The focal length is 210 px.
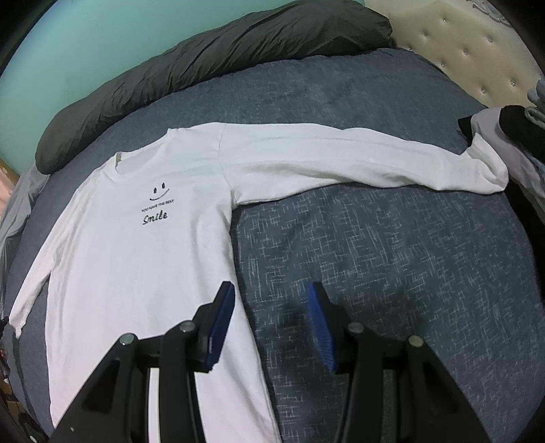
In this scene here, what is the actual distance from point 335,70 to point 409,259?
1.806 feet

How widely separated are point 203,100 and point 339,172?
0.456 meters

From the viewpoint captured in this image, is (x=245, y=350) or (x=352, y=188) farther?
(x=352, y=188)

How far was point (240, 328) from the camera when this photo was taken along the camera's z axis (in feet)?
0.538

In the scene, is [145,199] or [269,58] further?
[269,58]

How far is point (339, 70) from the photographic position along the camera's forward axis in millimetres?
435

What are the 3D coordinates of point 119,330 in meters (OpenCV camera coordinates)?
(-0.180, 0.115, 0.181)

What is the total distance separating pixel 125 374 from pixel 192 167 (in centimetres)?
29.4

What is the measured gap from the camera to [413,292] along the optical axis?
162mm

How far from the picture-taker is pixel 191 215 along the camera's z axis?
9.20 inches

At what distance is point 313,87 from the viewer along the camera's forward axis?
38.3cm

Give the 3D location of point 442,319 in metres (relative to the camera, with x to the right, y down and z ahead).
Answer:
(0.164, 0.083, 0.138)

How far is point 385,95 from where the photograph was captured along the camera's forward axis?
341 mm

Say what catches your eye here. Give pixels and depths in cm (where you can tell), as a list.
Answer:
- cream tufted headboard (460, 44)
- white long-sleeved shirt (136, 265): 21.7 cm

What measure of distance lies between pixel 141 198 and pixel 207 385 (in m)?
0.275

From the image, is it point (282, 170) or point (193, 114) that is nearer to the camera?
point (282, 170)

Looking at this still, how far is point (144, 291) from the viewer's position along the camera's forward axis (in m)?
0.199

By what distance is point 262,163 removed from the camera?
256 millimetres
